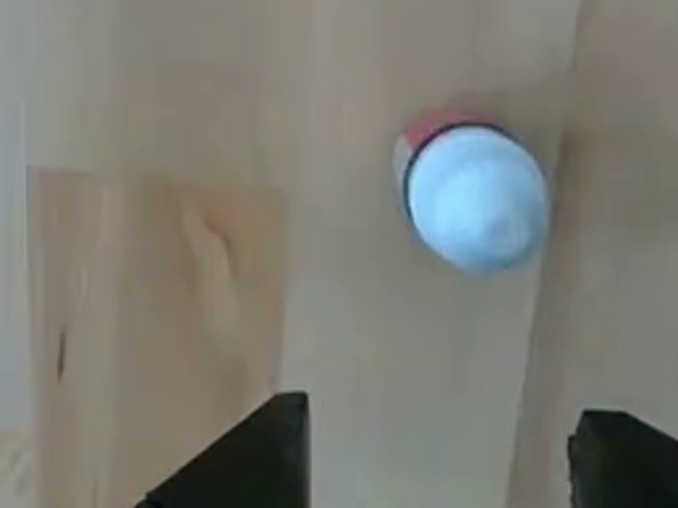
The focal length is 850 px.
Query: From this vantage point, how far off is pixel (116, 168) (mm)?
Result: Around 141 mm.
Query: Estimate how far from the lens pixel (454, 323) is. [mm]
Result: Around 148 mm.
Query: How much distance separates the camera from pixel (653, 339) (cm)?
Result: Around 14.9 cm.
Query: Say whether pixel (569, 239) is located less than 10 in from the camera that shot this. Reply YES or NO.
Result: YES.
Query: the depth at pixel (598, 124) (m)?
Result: Around 0.139 m.
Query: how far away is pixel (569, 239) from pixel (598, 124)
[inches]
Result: Around 0.8 in.
